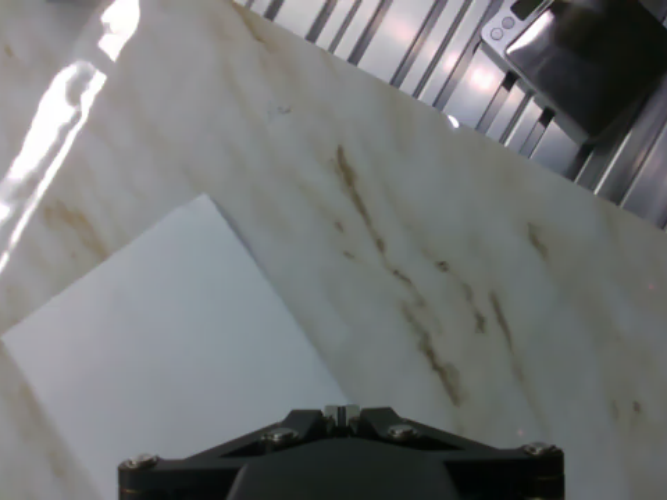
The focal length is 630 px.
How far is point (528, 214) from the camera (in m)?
0.509
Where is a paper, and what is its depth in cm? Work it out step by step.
Pixel: (164, 354)
Opposite edges: (63, 438), (276, 296)
Span in pixels = sqrt((276 - 63)**2 + (438 - 296)**2) = 256 px
Physical span ~ 21.4 cm
Distance from the camera = focal length * physical span / span in pixels = 630 * 21.4 / 256 = 52.7 cm
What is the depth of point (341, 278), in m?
0.518
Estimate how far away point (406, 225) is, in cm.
51.5
